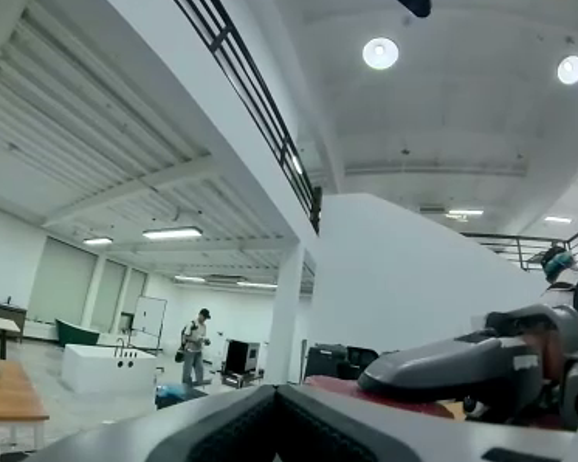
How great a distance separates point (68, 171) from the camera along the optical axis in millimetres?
2402

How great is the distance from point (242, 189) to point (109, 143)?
58.54 inches

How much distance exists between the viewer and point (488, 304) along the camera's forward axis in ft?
9.586

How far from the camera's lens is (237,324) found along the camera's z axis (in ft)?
17.570

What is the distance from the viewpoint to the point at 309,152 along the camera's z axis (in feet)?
20.094

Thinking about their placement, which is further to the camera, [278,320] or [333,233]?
[333,233]

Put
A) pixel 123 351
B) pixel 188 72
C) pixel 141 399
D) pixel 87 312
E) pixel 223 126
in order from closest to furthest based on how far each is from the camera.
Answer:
pixel 188 72, pixel 223 126, pixel 141 399, pixel 123 351, pixel 87 312

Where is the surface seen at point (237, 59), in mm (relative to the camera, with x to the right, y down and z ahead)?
(-473, -1717, 2101)

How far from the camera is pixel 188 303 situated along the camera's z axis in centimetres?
589.0

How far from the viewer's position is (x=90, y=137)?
6.226ft

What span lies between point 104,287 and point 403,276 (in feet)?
22.082

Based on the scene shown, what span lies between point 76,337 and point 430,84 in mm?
9905

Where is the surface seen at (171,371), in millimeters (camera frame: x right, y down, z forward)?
(-2839, 3300, 4551)

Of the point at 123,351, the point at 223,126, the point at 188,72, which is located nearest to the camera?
the point at 188,72

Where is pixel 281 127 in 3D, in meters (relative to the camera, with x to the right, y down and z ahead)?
(-0.094, -1.395, 3.113)

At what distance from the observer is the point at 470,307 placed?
2.984m

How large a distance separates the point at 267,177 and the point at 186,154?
0.833 metres

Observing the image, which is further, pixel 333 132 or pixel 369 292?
pixel 333 132

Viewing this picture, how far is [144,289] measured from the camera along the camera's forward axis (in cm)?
549.6

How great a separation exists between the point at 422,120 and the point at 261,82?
472.6 cm

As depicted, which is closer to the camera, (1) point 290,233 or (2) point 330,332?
(1) point 290,233

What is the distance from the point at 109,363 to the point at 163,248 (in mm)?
2519

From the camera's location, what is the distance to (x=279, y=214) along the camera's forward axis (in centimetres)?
257.4
